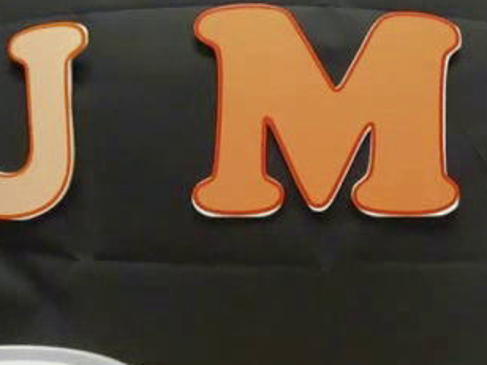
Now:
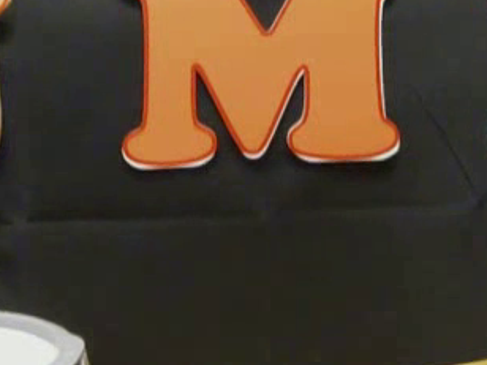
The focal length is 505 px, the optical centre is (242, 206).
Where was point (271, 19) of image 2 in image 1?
[340, 75]
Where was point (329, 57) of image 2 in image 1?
[395, 115]
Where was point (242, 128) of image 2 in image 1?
[309, 182]
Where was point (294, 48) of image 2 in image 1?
[362, 104]
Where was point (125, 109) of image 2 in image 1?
[197, 158]
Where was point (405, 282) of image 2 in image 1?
[456, 331]
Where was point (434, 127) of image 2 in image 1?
out of view
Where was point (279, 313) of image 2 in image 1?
[333, 358]
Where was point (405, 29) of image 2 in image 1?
[468, 86]
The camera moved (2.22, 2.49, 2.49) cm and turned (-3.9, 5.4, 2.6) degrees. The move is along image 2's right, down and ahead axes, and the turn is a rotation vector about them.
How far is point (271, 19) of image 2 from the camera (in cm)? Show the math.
Same point in image 1: (340, 75)
Lens distortion: too large to triangulate
Depth by eye ≈ 57.1 cm
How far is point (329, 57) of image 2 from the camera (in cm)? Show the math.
Same point in image 1: (395, 115)
Lens distortion: too large to triangulate
Depth by eye ≈ 58.0 cm
